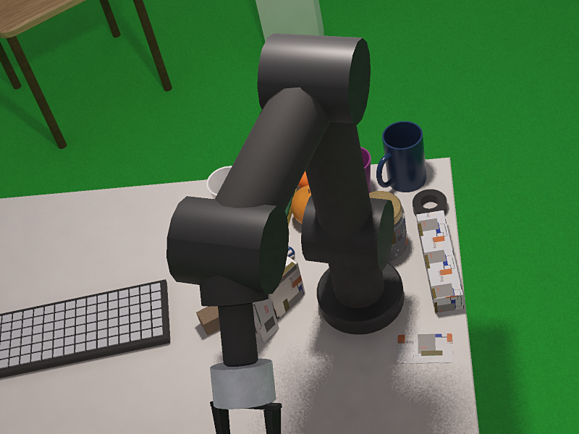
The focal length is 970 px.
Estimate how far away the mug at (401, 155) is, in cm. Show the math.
Physical span: about 12.6 cm
Endpoints: (401, 121), (401, 192)
Span in the image = 192 - 121 = 71 px
Distance from the camera = focal length * physical span / span in the image = 970 * 12.6 / 71 = 172.1 cm
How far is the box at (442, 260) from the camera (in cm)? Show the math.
Physical span: about 4.8 cm
Endpoints: (425, 264), (454, 258)
Span in the image = sqrt((454 - 425)^2 + (264 - 258)^2) = 30 px
Distance from the camera = focal length * physical span / span in the image = 970 * 4.8 / 30 = 155.2 cm
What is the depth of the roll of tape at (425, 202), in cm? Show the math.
Physical span: about 5.9 cm
Endpoints: (412, 203), (446, 201)
Span in the image = sqrt((446 - 412)^2 + (203 - 201)^2) = 34 px
Distance from the camera = focal length * physical span / span in the image = 970 * 5.9 / 34 = 168.3 cm
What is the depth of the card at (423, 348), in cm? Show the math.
Physical span: about 8.6 cm
Endpoints: (397, 349), (452, 348)
Span in the image = sqrt((452 - 397)^2 + (349 - 348)^2) = 55 px
Distance from the camera = focal length * physical span / span in the image = 970 * 8.6 / 55 = 151.7 cm
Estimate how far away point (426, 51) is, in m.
3.020
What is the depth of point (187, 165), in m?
2.861
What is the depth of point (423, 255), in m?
1.639
